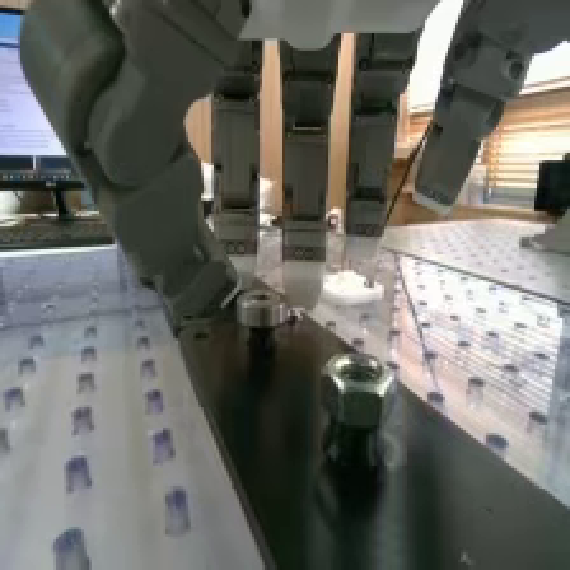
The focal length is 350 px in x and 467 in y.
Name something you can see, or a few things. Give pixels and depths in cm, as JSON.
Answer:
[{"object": "dark bar", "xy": [273, 413], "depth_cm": 11.6}, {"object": "bearing", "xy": [263, 309], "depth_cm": 14.8}]

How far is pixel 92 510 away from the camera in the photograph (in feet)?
0.30

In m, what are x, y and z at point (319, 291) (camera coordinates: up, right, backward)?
(-0.004, 0.022, -0.251)

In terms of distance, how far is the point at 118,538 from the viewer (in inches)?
3.35

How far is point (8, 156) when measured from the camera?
33.11 inches

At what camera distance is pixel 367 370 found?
0.10 m

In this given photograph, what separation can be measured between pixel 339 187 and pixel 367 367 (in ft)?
10.65

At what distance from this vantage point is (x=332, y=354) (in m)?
0.15

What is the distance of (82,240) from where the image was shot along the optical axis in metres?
0.74

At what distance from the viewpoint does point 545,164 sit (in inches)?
84.39

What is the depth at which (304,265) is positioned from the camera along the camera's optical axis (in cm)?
31.4

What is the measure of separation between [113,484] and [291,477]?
0.05 metres

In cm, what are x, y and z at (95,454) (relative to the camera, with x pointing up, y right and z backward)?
(-4.1, -6.1, -10.9)

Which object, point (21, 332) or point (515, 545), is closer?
point (515, 545)

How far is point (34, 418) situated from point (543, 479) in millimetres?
168

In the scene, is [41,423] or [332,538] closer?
[332,538]

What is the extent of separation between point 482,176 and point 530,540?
2964mm

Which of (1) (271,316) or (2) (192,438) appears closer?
(2) (192,438)
